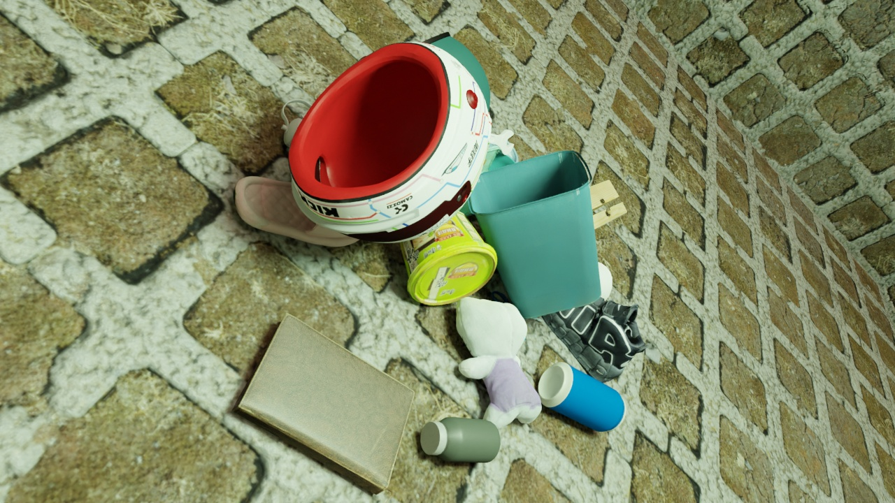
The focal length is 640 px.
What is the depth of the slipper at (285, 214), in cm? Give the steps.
Opposite edges: (236, 207), (357, 240)
Real size across the line of sight: about 18.1 cm
Apparent size = sqrt((357 - 236)^2 + (240 - 207)^2) = 125 px
Depth = focal length * real size / apparent size = 640 * 18.1 / 125 = 92.7 cm
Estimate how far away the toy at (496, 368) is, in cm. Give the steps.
Opposite edges: (478, 298), (502, 427)
Real size across the line of sight: about 20.7 cm
Apparent size = sqrt((502 - 478)^2 + (427 - 298)^2) = 131 px
Depth = focal length * real size / apparent size = 640 * 20.7 / 131 = 101.1 cm
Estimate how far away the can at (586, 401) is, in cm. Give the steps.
Opposite edges: (540, 377), (622, 418)
Real size across the line of sight: about 15.6 cm
Apparent size = sqrt((622 - 540)^2 + (418 - 377)^2) = 92 px
Depth = focal length * real size / apparent size = 640 * 15.6 / 92 = 108.5 cm
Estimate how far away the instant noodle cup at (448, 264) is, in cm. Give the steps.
Opposite edges: (408, 292), (492, 247)
Real size across the line of sight: about 15.0 cm
Apparent size = sqrt((492 - 408)^2 + (292 - 247)^2) = 95 px
Depth = focal length * real size / apparent size = 640 * 15.0 / 95 = 101.1 cm
